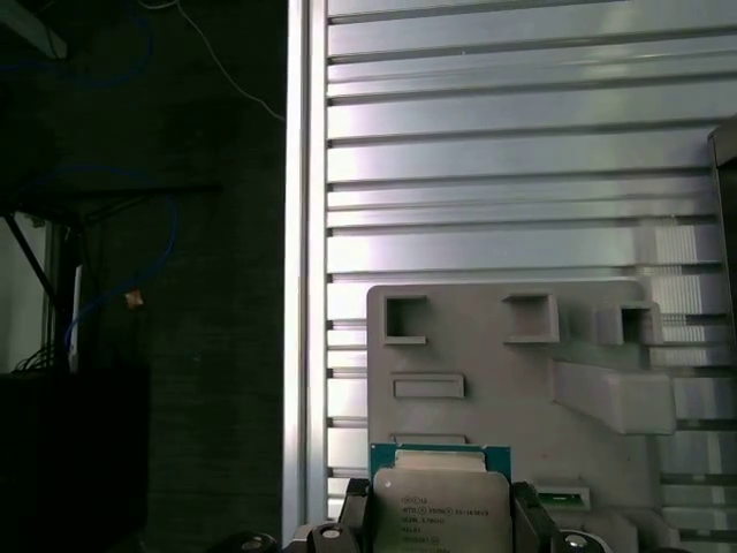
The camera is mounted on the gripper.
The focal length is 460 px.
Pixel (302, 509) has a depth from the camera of 0.37 m.
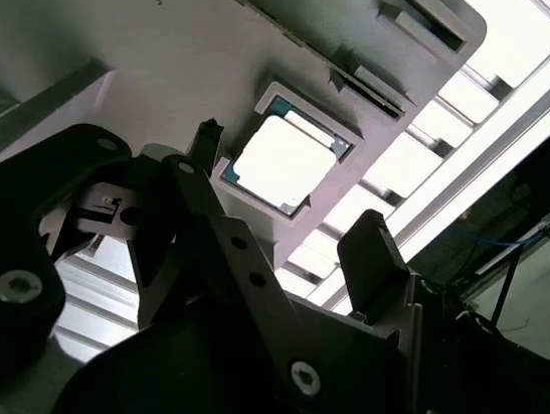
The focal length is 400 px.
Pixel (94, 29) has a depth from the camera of 0.18 m.
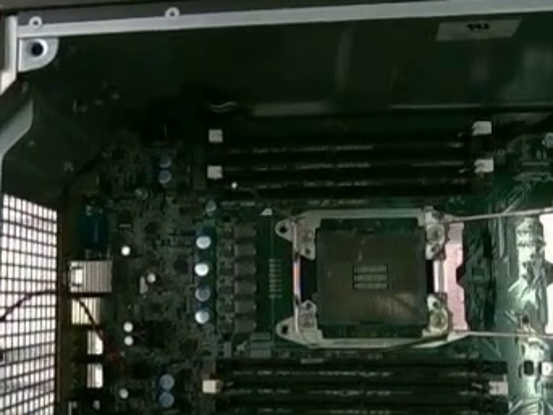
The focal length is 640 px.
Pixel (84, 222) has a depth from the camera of 0.35 m.
